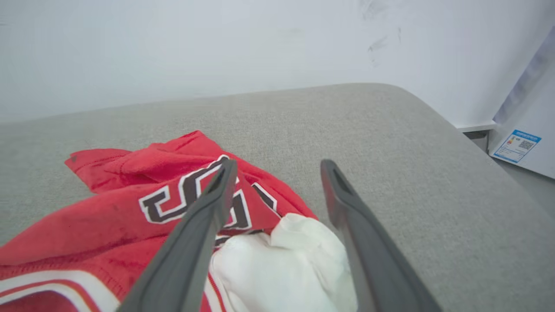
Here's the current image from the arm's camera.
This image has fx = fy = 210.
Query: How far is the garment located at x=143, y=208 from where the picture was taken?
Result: Somewhere near 12.9 cm.
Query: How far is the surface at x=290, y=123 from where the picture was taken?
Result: Somewhere near 31.5 cm.
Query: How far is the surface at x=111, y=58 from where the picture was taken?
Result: Somewhere near 49.4 cm.
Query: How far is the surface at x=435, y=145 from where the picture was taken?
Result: Somewhere near 27.0 cm.
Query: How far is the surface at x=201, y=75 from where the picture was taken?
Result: Somewhere near 54.3 cm.
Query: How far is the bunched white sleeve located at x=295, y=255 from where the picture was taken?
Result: Somewhere near 13.3 cm.
